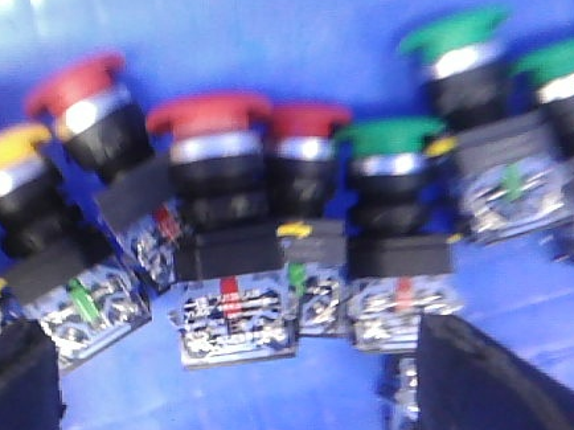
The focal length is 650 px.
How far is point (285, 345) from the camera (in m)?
0.182
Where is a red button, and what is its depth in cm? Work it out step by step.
Location: (214, 113)
Endpoints: (147, 124), (269, 104)
Span in pixels = sqrt((269 - 147)^2 + (124 - 104)^2) = 124 px
True span ≈ 3.7 cm
Depth = focal length * true span / span in pixels = 650 * 3.7 / 124 = 19.4 cm
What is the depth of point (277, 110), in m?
0.211
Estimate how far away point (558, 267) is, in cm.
24.8
